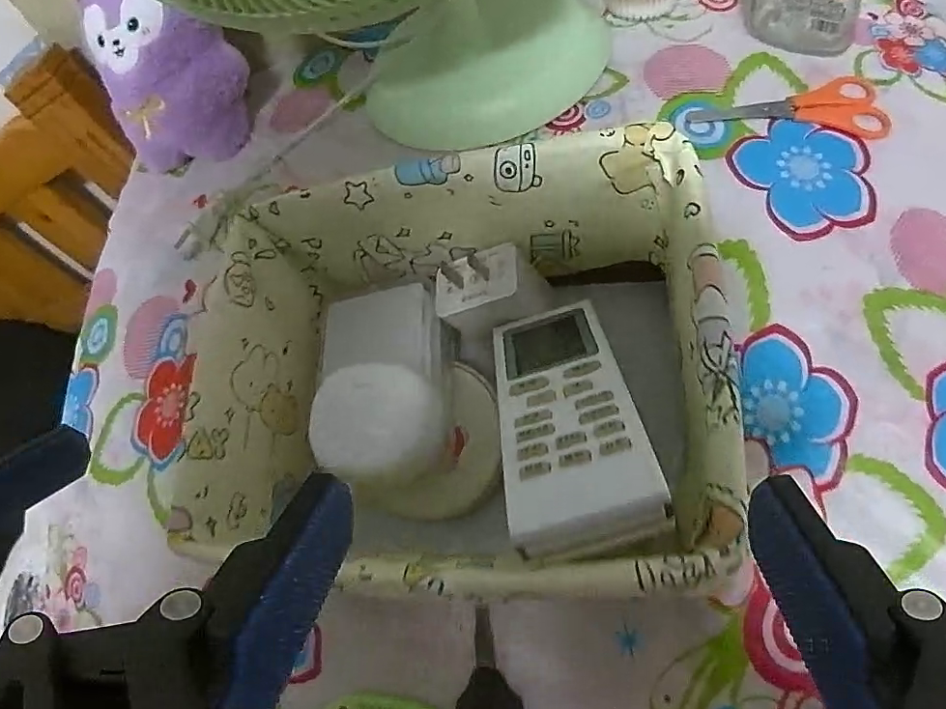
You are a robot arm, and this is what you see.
**Question:** Width across the white air-conditioner remote, please.
1. 14.7 cm
2. 2.3 cm
3. 4.3 cm
4. 7.9 cm
**Answer:** 3. 4.3 cm

